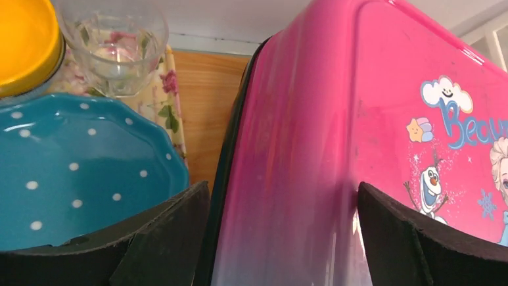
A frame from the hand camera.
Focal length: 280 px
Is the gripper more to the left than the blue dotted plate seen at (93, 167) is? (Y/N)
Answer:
N
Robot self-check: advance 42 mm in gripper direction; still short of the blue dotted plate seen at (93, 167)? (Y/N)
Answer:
Y
